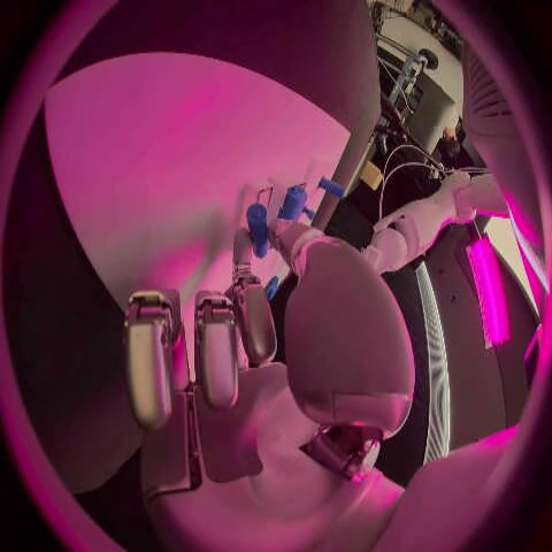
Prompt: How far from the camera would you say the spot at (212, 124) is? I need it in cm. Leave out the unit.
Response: 6.3

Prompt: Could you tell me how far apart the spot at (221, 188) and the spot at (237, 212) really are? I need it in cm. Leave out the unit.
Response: 3.0

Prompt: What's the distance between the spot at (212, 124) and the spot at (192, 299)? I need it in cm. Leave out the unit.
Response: 12.2

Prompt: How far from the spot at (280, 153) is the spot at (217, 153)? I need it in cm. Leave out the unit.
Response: 6.6

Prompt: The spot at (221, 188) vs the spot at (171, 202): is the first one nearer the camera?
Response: No.

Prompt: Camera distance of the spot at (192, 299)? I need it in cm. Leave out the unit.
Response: 14.0

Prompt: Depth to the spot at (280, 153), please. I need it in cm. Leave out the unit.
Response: 12.2

